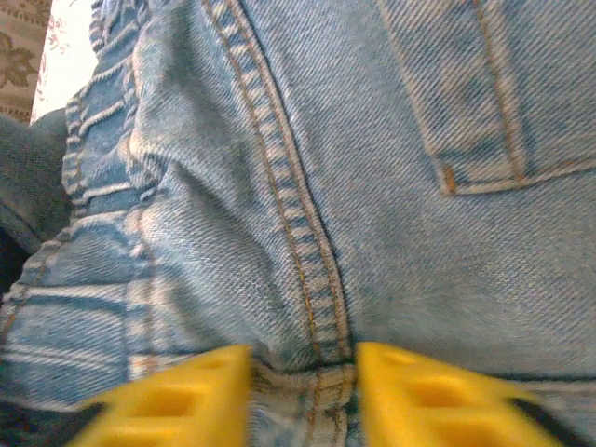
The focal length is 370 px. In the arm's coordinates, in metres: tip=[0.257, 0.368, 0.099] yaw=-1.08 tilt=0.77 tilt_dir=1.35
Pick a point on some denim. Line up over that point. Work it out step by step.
Denim: at (372, 168)
Going straight down, the gripper lands at: (305, 361)
Error right in the image ≈ 0.016 m
Error up in the image ≈ 0.049 m
Image right, in the arm's axes = (cos(yaw), sin(yaw)) = (cos(-1.08), sin(-1.08)) = (0.471, -0.882)
Image up, in the arm's axes = (-sin(yaw), cos(yaw)) = (0.882, 0.471)
Move = error right × image right + error up × image up = 0.016 × (0.471, -0.882) + 0.049 × (0.882, 0.471) = (0.051, 0.009) m
Target = tip + move = (0.257, 0.368) + (0.051, 0.009) = (0.308, 0.377) m
Length of the move = √(0.051² + 0.009²) = 0.052 m
Already lined up (within 0.02 m)? 0.052 ≥ 0.02, so no
